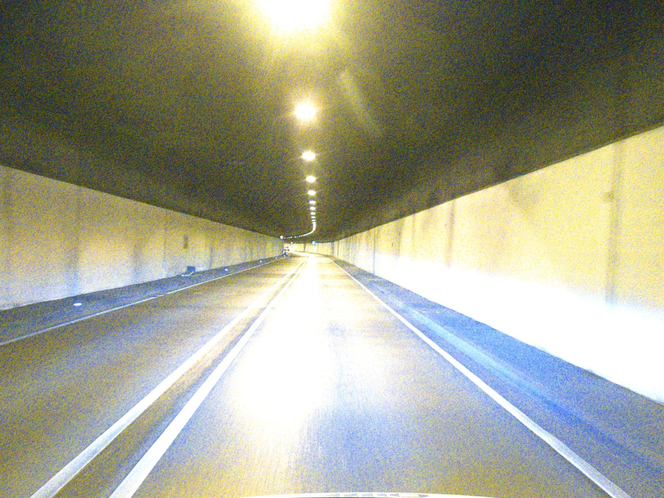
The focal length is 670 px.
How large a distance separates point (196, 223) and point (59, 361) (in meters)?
25.1

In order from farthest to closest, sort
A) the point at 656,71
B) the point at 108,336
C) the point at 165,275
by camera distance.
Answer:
1. the point at 165,275
2. the point at 108,336
3. the point at 656,71

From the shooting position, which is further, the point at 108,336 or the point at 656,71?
the point at 108,336

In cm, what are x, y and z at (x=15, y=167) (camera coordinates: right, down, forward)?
(-636, -156, 1355)

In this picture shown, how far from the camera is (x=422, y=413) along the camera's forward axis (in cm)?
657

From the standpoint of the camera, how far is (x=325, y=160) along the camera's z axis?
81.0 ft

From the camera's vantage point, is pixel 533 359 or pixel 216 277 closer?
pixel 533 359

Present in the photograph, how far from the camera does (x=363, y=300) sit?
69.9 ft

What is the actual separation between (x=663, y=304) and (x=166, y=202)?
22.9 metres

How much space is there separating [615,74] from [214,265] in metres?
34.4

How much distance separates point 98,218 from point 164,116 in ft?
11.0

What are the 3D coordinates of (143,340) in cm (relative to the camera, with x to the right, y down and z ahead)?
(-319, 147, 1141)

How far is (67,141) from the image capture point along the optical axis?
53.2ft

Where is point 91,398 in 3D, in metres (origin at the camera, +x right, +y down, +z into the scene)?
(-2.48, 1.46, 6.95)

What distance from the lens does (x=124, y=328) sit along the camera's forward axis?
515 inches

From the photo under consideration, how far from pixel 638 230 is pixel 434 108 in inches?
385

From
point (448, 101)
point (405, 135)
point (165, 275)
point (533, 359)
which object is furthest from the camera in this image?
point (165, 275)

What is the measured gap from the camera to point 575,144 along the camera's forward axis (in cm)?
894

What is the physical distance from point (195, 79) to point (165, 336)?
17.4ft

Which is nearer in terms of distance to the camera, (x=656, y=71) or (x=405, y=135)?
(x=656, y=71)

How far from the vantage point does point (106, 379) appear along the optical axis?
794cm

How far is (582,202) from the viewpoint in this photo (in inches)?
338

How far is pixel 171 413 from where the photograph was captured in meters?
6.37
